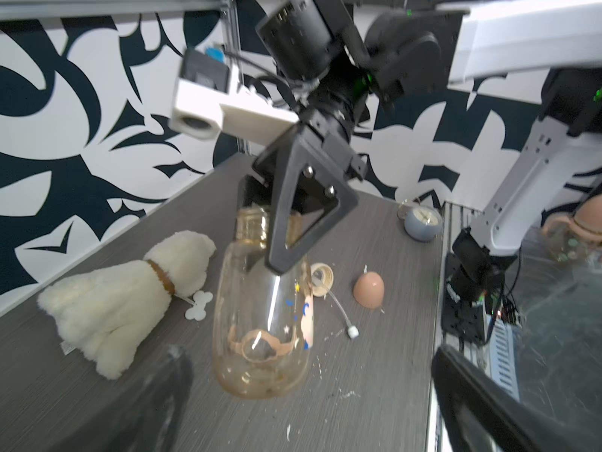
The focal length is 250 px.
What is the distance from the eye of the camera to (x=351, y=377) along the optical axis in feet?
1.339

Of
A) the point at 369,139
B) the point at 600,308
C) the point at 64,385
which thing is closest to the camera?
the point at 64,385

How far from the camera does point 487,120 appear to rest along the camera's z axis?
600 millimetres

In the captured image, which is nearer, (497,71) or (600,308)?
(497,71)

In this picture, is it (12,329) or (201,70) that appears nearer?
(201,70)

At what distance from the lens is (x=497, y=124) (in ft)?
1.953

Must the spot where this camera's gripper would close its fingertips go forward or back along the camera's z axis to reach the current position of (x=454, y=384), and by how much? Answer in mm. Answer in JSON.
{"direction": "back", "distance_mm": 19}

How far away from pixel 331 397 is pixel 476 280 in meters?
0.311

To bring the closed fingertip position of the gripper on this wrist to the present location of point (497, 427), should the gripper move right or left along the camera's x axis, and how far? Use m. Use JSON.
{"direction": "right", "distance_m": 0.045}

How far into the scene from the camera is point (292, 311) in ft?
0.536

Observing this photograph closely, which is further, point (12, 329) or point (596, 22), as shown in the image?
point (12, 329)

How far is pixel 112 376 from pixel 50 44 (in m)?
0.514

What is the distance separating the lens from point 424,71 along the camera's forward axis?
0.207 meters

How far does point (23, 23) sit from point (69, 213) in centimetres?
30.7

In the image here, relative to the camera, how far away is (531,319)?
485 millimetres

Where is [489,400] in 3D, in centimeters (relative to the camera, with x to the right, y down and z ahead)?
(4.8, 4.2, 6.5)

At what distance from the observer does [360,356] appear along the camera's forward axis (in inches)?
16.91

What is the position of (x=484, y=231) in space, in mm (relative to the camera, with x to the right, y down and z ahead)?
(301, 7, 404)

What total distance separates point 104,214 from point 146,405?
2.161 feet

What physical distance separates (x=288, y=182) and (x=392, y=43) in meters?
0.150

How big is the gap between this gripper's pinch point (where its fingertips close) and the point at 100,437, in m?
0.061

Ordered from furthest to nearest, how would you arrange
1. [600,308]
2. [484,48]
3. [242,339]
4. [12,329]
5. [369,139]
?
[369,139], [600,308], [12,329], [484,48], [242,339]

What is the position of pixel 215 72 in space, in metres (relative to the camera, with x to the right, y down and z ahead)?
(-0.058, -0.099, 0.172)

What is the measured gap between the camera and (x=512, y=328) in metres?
0.473

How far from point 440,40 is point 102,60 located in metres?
0.611

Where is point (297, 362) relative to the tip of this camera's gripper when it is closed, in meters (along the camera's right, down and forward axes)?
(-0.005, 0.034, 0.067)

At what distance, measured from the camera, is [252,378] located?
0.152m
